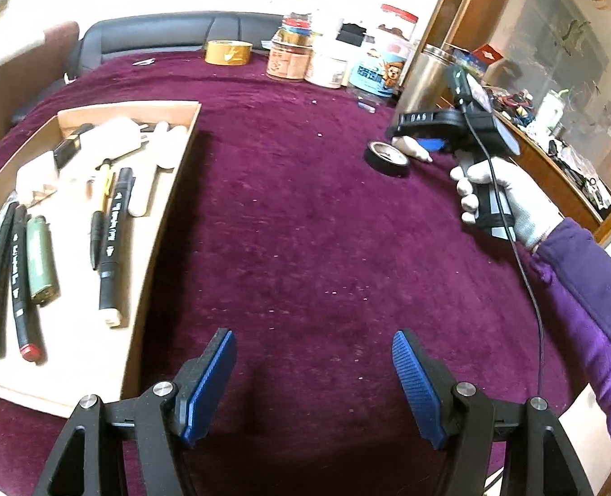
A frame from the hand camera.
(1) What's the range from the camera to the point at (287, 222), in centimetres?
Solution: Roughly 22.4 cm.
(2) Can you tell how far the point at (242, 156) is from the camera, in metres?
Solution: Roughly 0.271 m.
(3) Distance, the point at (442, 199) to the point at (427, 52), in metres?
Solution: Roughly 0.273 m.
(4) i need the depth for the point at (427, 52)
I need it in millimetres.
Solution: Roughly 350 mm.
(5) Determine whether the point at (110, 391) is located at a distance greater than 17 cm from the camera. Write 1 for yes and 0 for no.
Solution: 0
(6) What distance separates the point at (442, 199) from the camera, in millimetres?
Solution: Roughly 328 mm.
